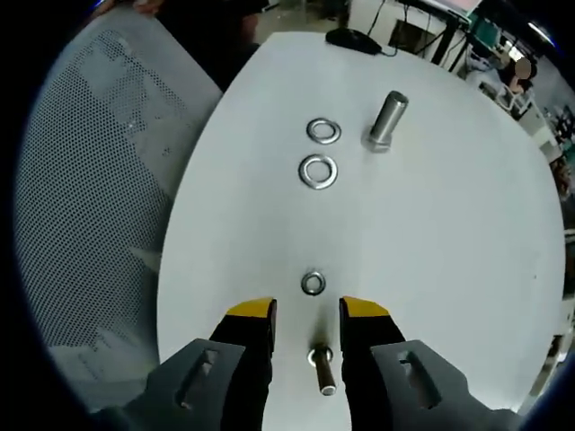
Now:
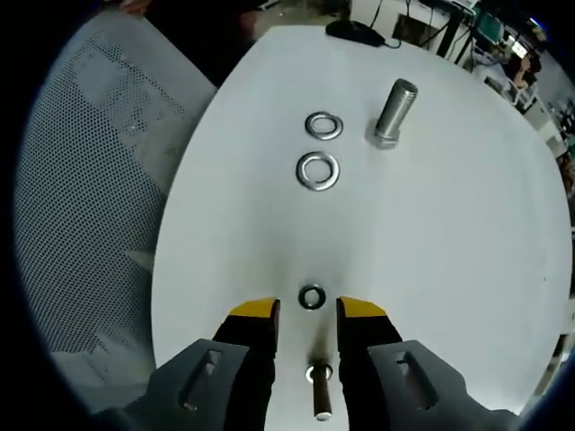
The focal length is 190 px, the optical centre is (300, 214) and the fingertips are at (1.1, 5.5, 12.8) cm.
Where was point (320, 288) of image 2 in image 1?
[321, 276]
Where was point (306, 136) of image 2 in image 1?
[307, 140]
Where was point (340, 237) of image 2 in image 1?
[337, 232]
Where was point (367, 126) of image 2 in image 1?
[362, 131]
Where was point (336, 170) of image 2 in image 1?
[334, 171]
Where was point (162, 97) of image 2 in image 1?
[170, 99]
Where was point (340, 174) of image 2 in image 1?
[338, 175]
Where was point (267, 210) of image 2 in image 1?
[271, 207]
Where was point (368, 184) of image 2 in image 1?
[363, 184]
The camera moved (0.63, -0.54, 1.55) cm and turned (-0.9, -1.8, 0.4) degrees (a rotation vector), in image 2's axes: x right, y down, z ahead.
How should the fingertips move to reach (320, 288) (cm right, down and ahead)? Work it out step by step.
Match in image 1: (321, 276)
Lens distortion: too large to triangulate
Estimated depth ≈ 12.8 cm
Right of the camera ≈ 1.4 cm
Down from the camera ≈ 5.3 cm
Offset = (right, down, depth) - fingertips = (1.4, 5.3, 12.8) - (1.1, 5.5, 12.8) = (0.3, -0.2, 0.0) cm
Would the fingertips close on that exact spot? yes
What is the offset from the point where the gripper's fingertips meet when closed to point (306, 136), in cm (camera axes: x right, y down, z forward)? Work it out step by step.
Match in image 1: (307, 140)
Lens distortion: small
Without the rotation = (307, 140) rotated by (0.9, 1.8, -0.4) degrees = (313, 136)
Disparity in x = 313 - 306 = 7 px, too small to triangulate
Estimated depth ≈ 16.3 cm
Right of the camera ≈ 0.6 cm
Down from the camera ≈ -7.1 cm
Offset = (right, down, depth) - fingertips = (0.6, -7.1, 16.3) - (1.1, 5.5, 12.8) = (-0.5, -12.6, 3.5) cm
Would the fingertips close on that exact spot? no
